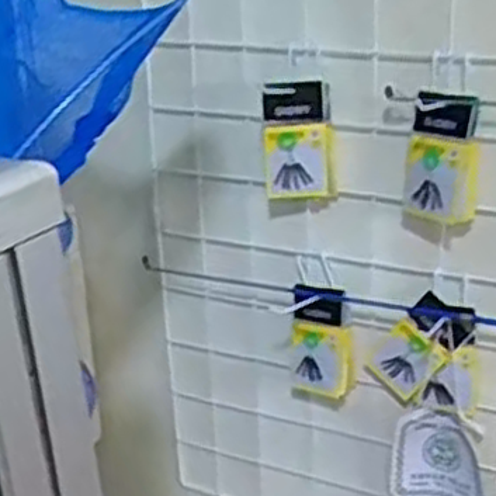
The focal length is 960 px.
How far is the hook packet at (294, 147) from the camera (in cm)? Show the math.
Endpoints: (295, 81), (300, 199)
True size ≈ 9.7 cm
Size in pixels = √((300 − 295)² + (199 − 81)²) = 118 px
Depth = focal length × true size ÷ size in pixels = 960 × 9.7 ÷ 118 = 78.9 cm
